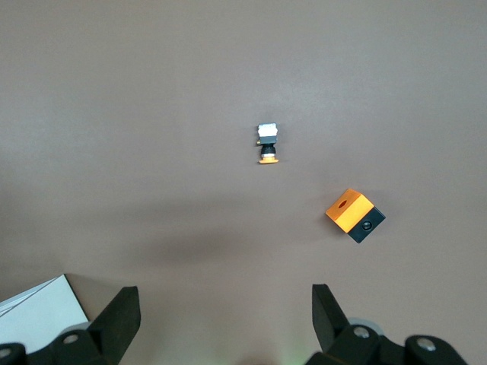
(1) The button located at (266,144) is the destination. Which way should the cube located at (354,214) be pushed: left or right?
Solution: left
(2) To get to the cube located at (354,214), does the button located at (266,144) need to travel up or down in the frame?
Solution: down
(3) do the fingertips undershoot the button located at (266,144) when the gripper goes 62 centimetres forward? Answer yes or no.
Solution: No
